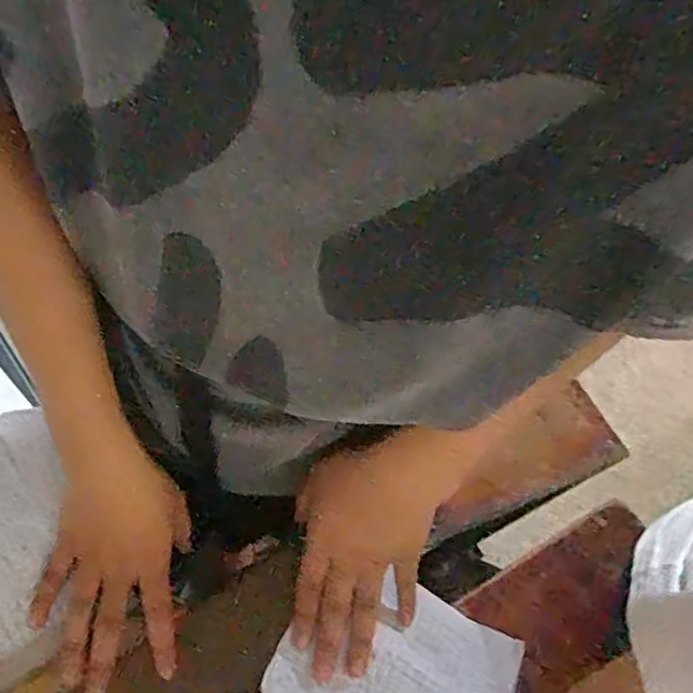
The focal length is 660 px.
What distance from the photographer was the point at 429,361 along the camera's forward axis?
35.1 cm

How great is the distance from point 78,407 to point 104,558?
113 mm

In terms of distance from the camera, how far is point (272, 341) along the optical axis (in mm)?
346

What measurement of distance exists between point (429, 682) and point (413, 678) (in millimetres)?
13

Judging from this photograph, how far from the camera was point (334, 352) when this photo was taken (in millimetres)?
348

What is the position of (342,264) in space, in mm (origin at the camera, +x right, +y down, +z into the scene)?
(-5, -37, 320)

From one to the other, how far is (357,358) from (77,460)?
0.215 meters

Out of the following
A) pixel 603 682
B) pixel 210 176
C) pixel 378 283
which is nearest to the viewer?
pixel 210 176

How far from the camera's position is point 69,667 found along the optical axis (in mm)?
410

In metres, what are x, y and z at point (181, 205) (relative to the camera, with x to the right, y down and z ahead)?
(-0.078, -0.065, 0.306)

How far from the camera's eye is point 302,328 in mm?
341

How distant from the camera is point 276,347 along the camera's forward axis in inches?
13.68

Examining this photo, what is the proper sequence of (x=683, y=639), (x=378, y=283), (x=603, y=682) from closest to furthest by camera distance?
(x=378, y=283) < (x=683, y=639) < (x=603, y=682)

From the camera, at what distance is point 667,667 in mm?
392

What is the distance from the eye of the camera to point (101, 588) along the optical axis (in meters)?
0.432

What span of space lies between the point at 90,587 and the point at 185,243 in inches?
10.57

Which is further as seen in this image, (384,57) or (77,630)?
(77,630)

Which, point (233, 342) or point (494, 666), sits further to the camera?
point (494, 666)

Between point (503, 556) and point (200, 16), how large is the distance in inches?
52.61

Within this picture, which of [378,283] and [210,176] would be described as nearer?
[210,176]

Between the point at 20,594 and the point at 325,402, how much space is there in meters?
0.281

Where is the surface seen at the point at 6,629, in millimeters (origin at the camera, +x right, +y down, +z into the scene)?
(-245, 204, 420)

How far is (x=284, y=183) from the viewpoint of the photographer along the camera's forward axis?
29.4 cm
